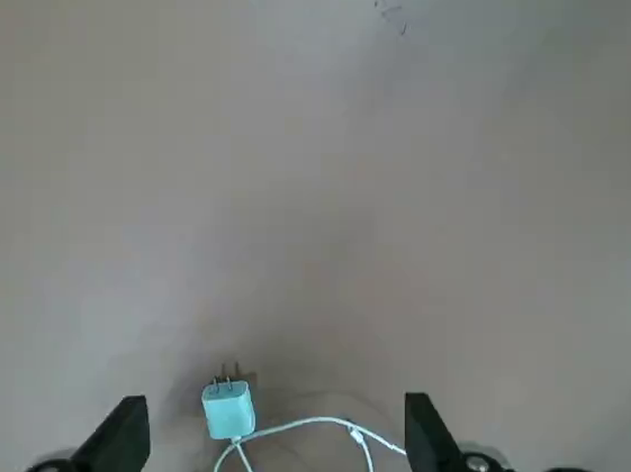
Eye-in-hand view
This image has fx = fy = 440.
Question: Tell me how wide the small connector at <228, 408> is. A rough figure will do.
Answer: 4 centimeters.

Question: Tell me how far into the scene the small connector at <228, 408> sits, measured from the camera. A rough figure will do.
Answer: 39 centimeters.

